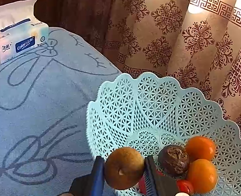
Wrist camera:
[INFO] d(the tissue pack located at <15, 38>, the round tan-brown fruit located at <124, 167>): 32 centimeters
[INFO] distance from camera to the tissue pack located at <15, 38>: 31 centimeters
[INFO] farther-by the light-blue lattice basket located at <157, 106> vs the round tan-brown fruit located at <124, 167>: 17 centimeters
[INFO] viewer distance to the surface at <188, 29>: 53 centimeters
